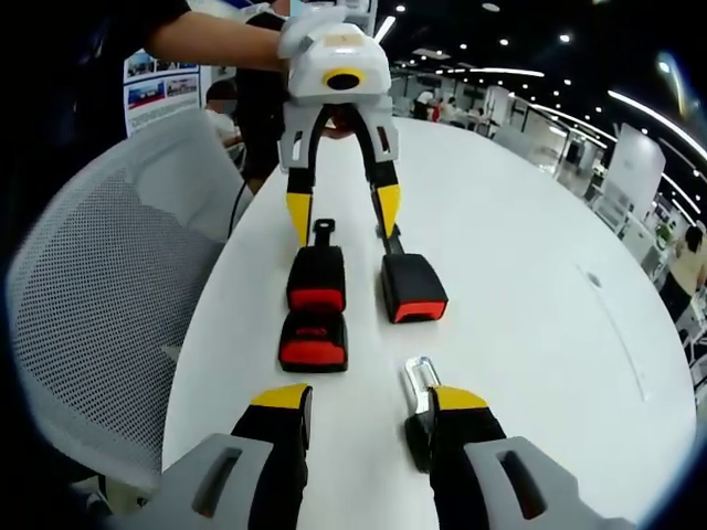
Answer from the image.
1. What's the z-distance of the surface at (333, 199) from the camera in m?
0.36 metres
2. What's the z-distance of the surface at (202, 392) from the camera in m?
0.14 metres
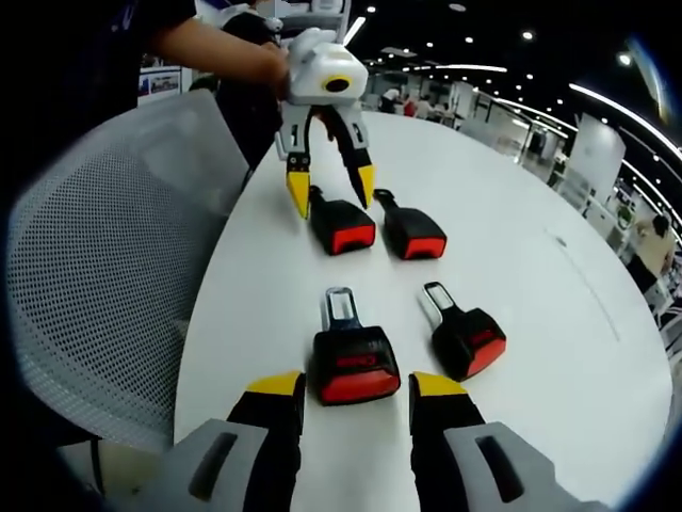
3. What's the z-distance of the surface at (378, 89) from the camera in m?
4.54 metres
4. What's the z-distance of the surface at (417, 383) from the camera in m?
0.09 metres
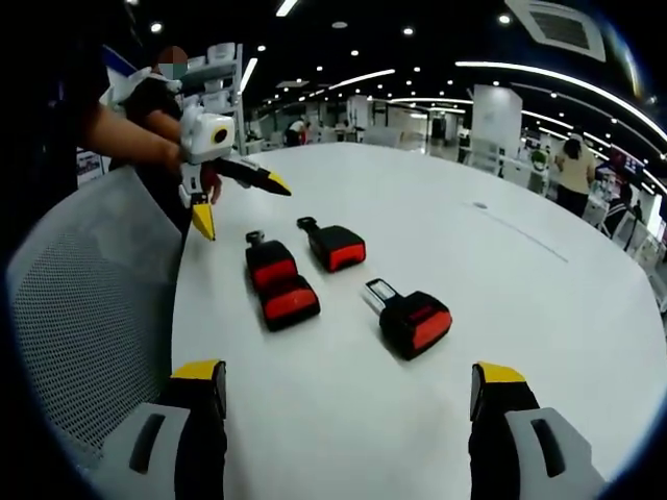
5. What's the z-distance of the surface at (494, 336) from the camera in m?
0.17 metres
6. What's the z-distance of the surface at (322, 410) from the camera in m?
0.13 metres
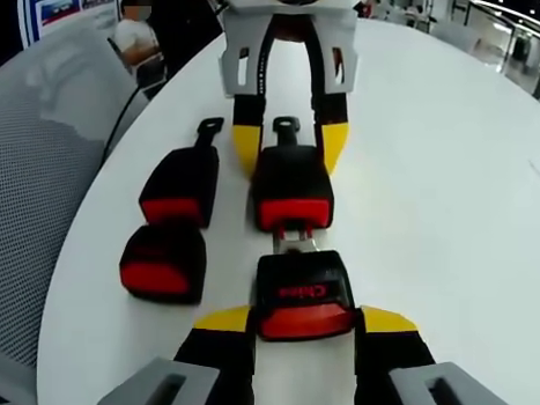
7. What's the z-distance of the surface at (238, 201) from the camera in m?
0.19 metres
8. What's the z-distance of the surface at (377, 266) from the camera in m?
0.15 metres
